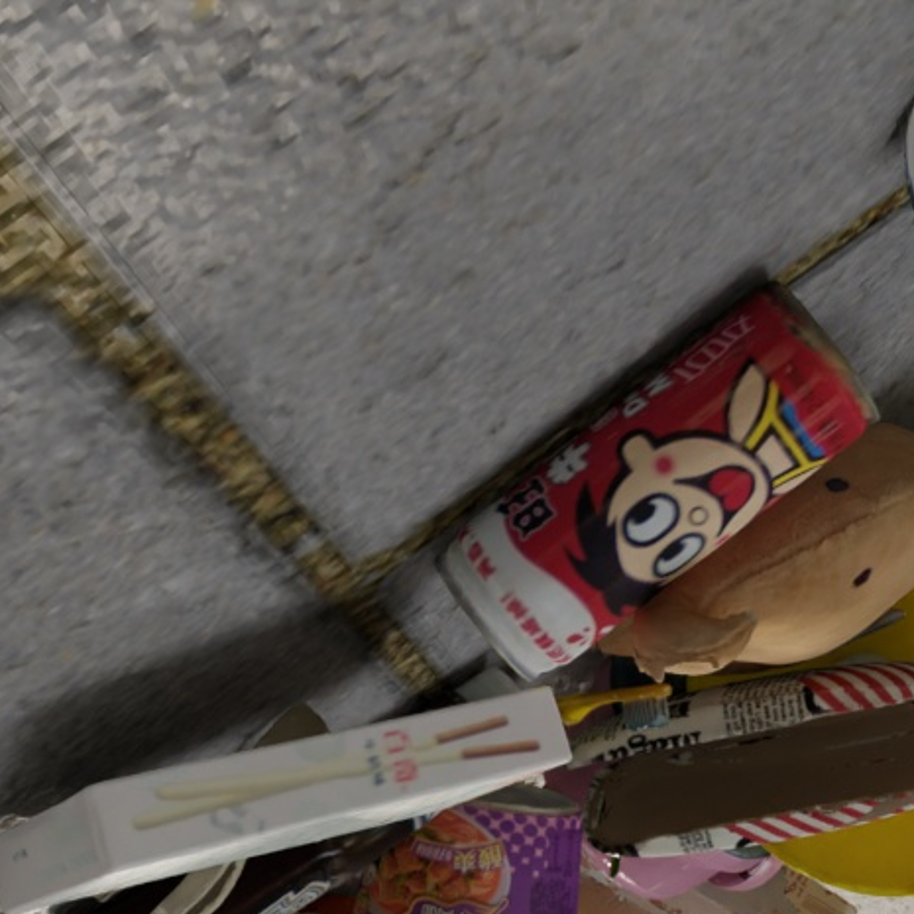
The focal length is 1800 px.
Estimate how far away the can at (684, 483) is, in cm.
54.6
